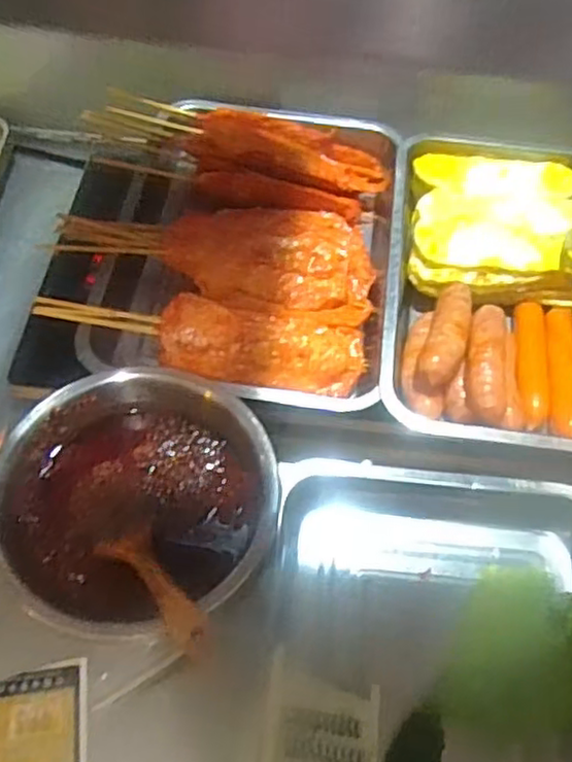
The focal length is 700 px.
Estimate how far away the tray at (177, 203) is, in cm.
64.6
